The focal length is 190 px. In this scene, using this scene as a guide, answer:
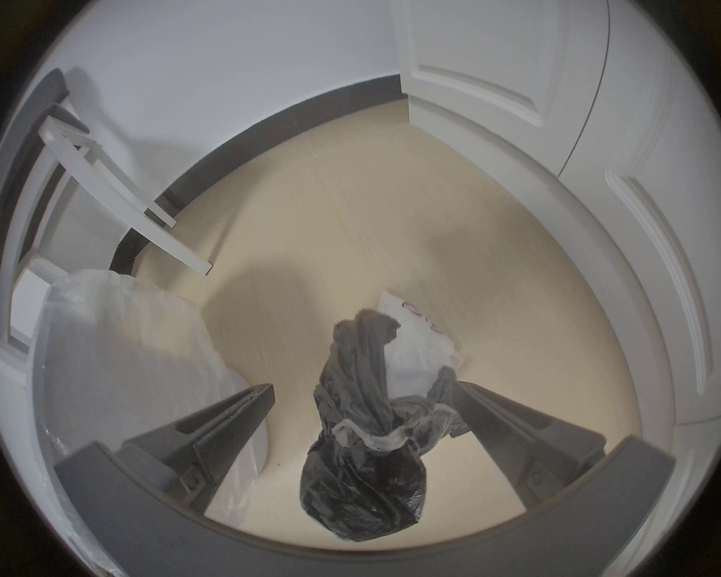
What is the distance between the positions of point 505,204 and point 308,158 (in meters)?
0.43

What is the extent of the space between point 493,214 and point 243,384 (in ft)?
1.44

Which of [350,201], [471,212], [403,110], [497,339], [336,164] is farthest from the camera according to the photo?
[403,110]

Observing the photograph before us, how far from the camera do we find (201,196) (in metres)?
0.48

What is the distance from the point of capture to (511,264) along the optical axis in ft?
0.73

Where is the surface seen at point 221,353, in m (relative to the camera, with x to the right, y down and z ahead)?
(-0.216, 0.100, 0.254)

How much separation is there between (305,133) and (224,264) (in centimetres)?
47.0

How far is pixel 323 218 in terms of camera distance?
31.4 cm

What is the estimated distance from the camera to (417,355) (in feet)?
0.46

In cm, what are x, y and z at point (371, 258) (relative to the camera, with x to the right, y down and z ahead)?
(1.5, -4.1, 26.5)

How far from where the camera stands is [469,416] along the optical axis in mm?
73

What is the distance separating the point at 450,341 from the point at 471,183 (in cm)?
28.4

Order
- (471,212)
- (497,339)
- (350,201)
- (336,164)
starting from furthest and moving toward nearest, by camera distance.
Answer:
(336,164) > (350,201) > (471,212) > (497,339)

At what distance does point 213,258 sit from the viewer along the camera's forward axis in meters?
0.34

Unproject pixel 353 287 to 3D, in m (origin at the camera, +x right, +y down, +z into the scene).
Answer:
(-0.010, -0.001, 0.253)

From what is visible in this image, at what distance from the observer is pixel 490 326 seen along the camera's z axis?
0.20 m

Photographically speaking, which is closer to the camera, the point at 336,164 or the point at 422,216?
the point at 422,216

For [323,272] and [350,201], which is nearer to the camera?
[323,272]

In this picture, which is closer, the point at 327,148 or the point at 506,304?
the point at 506,304

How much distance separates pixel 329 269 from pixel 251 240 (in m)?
0.18

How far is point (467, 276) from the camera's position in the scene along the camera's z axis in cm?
22.9

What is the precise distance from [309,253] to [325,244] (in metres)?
0.03

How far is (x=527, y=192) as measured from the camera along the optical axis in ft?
0.76
